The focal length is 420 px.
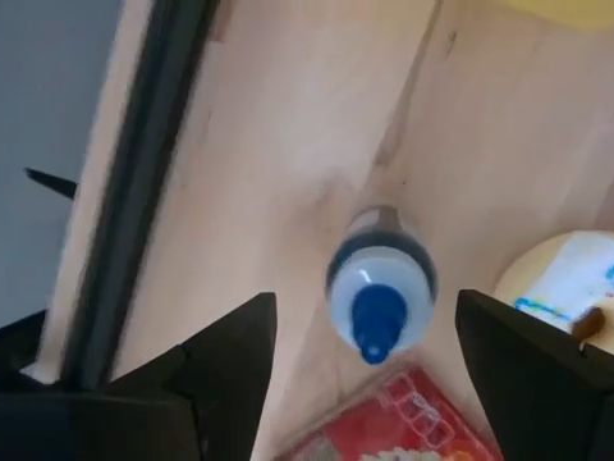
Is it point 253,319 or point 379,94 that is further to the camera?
point 379,94

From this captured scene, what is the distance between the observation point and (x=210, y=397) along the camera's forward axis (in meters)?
0.064

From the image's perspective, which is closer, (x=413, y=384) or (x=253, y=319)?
(x=253, y=319)

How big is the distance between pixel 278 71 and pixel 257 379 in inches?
6.02

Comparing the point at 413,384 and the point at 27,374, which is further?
the point at 27,374

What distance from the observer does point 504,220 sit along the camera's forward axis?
0.618ft

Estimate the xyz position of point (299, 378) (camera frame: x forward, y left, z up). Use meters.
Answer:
(0.222, 0.003, -0.079)

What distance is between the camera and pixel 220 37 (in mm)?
199

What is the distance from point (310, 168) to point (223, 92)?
56mm

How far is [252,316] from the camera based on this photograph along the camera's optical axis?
0.088 metres

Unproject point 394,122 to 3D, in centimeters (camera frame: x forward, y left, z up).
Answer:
(19.1, -4.1, 5.0)

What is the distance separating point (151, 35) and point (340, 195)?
0.368ft

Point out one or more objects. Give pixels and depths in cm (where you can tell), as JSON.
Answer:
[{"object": "blue cap", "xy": [379, 291]}, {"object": "white-iced donut", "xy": [608, 305], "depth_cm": 16.2}]

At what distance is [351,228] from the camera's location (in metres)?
0.202

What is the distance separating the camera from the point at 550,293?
0.535 feet

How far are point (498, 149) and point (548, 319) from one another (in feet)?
0.255

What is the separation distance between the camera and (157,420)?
49 millimetres

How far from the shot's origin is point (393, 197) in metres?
0.196
